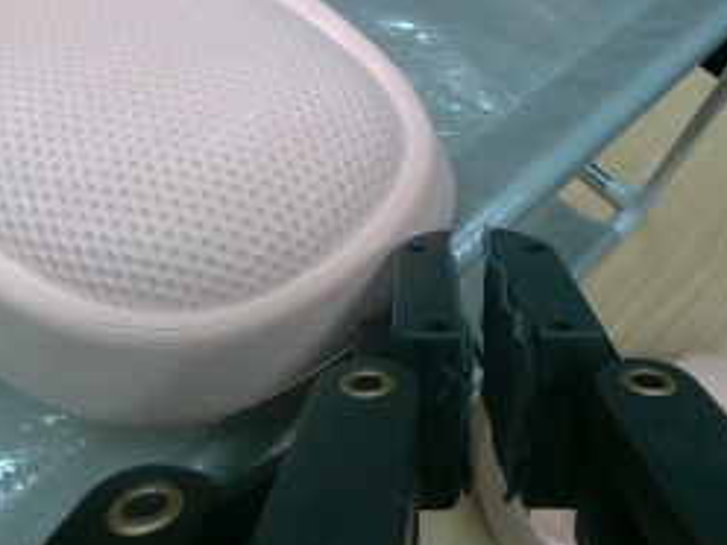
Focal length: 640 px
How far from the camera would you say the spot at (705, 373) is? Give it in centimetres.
25.8
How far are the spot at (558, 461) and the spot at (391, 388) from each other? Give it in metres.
0.027
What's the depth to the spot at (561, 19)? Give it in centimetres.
17.0
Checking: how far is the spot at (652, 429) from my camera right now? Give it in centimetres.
6.4
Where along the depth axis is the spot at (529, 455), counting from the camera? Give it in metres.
0.084
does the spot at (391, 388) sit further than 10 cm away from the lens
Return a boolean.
false
